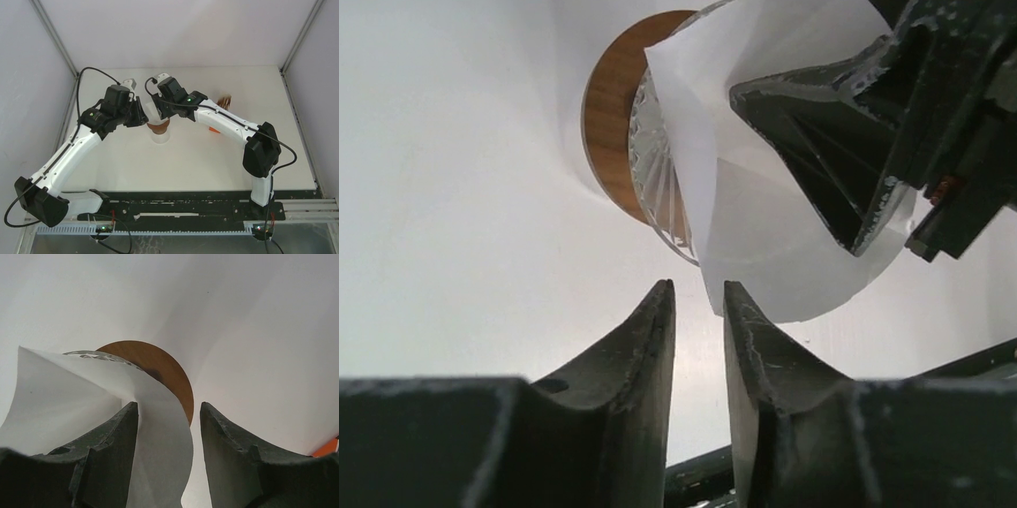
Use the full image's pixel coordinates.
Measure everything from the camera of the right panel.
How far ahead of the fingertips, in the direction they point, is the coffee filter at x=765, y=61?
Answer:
86 millimeters
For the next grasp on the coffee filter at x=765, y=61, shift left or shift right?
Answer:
right
